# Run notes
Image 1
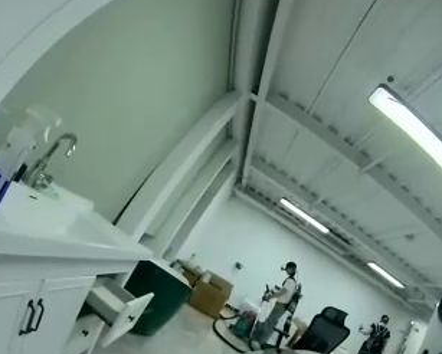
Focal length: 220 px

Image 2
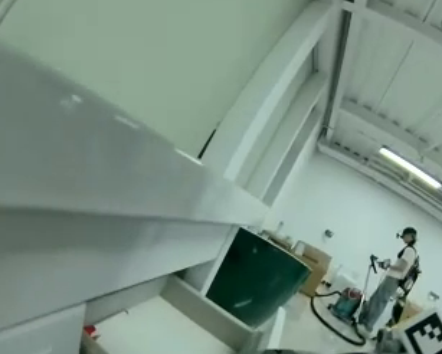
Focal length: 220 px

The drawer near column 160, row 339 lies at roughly 0.30 m from the camera.
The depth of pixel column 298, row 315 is 1.69 m.
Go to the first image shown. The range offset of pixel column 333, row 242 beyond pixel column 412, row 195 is 1.90 m.
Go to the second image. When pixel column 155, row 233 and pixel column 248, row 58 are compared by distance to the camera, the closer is pixel column 155, row 233.
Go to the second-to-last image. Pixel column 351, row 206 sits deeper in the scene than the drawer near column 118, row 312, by 2.53 m.
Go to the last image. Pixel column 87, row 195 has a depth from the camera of 0.10 m.
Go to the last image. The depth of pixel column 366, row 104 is 2.78 m.
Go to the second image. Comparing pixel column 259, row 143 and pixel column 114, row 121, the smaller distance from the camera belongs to pixel column 114, row 121.
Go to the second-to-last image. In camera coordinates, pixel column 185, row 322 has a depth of 2.30 m.
